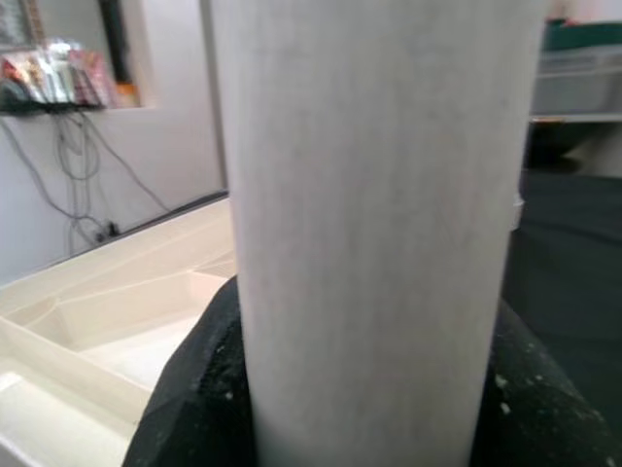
The spot at pixel (404, 441) — depth? 5.6cm.
Give the depth of the spot at pixel (388, 28) relative to the camera. 4.6cm.
I need the actual distance from the spot at pixel (323, 138) to the spot at pixel (404, 441), not the on-screen one. 4.4cm.
Estimate depth: the spot at pixel (292, 162). 5.4cm.
If I'm looking through this camera, how far away is the spot at pixel (409, 71)? 4.7cm.
